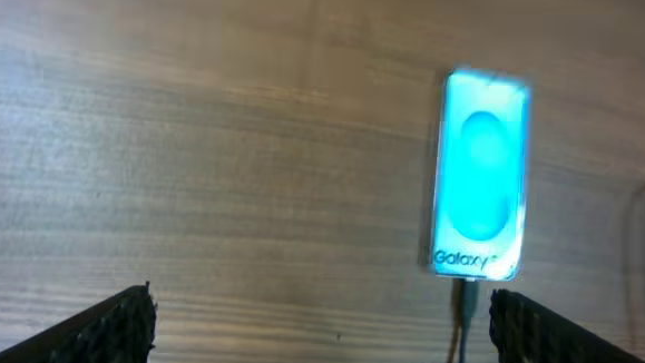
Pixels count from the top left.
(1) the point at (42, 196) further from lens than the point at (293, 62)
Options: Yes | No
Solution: No
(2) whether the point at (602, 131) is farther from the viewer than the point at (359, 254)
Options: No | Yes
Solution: Yes
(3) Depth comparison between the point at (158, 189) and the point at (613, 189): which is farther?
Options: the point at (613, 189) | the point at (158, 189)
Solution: the point at (613, 189)
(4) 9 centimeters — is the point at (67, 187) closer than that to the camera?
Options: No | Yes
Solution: No
